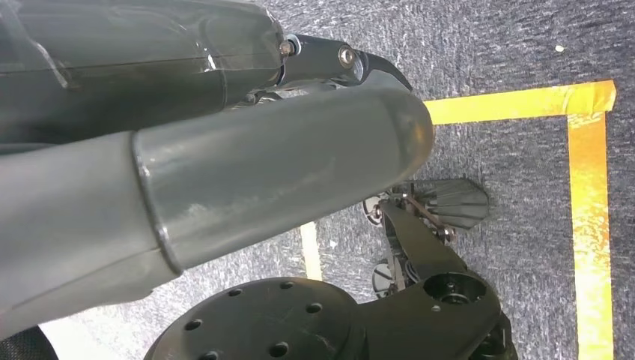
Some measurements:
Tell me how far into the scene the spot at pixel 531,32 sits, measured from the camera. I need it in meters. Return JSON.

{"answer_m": 0.475}

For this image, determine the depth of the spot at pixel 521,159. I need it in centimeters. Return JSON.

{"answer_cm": 51.1}

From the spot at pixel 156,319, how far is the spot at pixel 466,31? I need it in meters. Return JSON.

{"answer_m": 1.298}

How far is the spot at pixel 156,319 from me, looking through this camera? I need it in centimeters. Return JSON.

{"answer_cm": 117.0}

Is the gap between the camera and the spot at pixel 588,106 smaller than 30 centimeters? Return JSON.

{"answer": false}

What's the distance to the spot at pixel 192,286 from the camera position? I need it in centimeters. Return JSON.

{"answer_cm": 103.7}

